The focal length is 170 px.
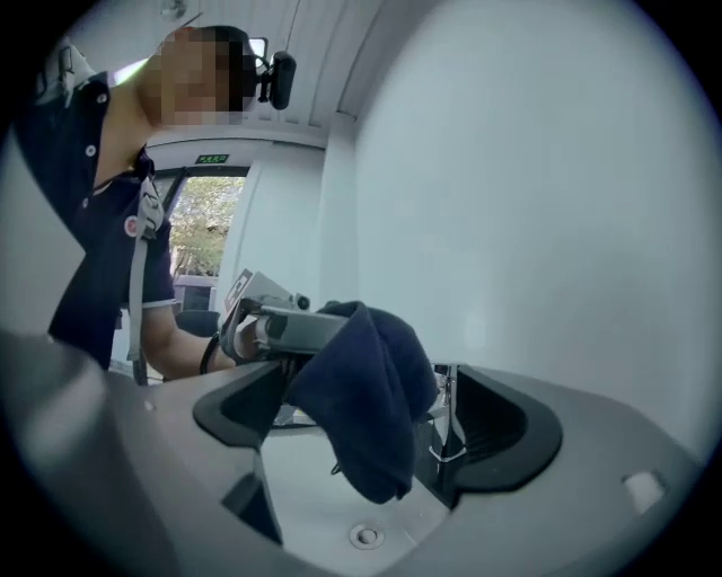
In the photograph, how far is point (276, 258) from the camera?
1014 mm

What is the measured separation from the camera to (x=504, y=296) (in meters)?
0.225

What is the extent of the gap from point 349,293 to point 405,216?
16.64 inches

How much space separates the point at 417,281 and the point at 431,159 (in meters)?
0.342

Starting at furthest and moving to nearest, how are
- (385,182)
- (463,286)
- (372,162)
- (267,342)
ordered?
(372,162), (385,182), (463,286), (267,342)

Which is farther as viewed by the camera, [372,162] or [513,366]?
[372,162]

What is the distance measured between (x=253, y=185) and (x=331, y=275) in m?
1.063

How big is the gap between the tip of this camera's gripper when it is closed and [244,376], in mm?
68

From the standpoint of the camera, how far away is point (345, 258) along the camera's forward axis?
818 millimetres

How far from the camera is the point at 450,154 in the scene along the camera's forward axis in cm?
32.4

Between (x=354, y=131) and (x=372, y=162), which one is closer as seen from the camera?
(x=372, y=162)

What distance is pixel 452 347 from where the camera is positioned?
1.030 ft

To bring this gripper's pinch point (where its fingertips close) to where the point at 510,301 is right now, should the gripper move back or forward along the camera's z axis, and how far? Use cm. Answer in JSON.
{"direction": "forward", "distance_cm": 10.9}

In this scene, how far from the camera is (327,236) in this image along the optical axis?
2.689 feet

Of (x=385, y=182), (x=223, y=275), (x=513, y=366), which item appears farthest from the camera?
(x=223, y=275)

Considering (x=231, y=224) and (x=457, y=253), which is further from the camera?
(x=231, y=224)

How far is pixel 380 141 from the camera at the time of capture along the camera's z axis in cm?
69.1

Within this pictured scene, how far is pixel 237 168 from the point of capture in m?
1.287

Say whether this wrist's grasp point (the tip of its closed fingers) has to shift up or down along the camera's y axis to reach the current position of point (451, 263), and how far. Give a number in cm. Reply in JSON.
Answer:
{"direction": "up", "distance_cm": 9.9}

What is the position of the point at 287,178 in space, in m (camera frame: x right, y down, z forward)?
(-0.617, -0.863, 1.184)

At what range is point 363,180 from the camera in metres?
0.862

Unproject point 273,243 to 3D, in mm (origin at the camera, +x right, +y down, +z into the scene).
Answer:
(-590, -268, 1029)

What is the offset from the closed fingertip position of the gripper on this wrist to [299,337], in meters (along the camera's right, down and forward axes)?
(-0.038, -0.015, 0.008)

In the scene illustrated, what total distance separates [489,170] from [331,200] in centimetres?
80.9

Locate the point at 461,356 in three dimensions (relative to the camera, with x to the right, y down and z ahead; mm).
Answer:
(193, 141, 290)

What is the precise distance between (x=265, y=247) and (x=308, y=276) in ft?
1.145

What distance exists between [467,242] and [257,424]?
0.380 metres
